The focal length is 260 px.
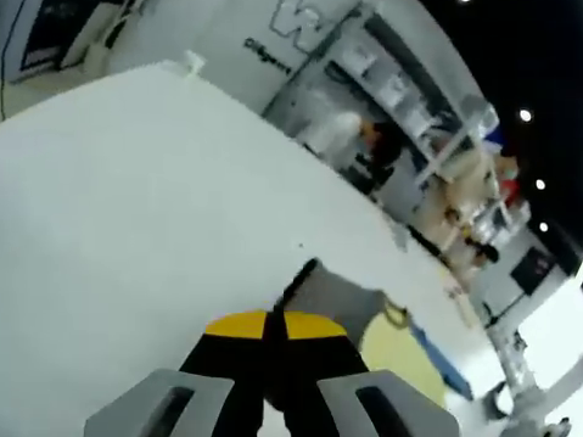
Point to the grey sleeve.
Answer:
(331, 293)

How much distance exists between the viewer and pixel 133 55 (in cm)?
155.2

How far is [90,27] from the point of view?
3.815ft

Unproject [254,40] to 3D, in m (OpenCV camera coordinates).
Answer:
(-0.266, -1.401, 1.681)

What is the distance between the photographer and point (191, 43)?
1.62m

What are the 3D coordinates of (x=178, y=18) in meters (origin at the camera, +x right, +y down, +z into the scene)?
(-0.895, -1.613, 1.480)

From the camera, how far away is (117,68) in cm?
156.6

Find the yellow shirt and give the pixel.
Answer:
(397, 348)

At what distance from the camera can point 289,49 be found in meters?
1.75

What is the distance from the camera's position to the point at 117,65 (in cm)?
154.2

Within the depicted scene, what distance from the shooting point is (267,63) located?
1790mm

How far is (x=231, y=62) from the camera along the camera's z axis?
68.95 inches
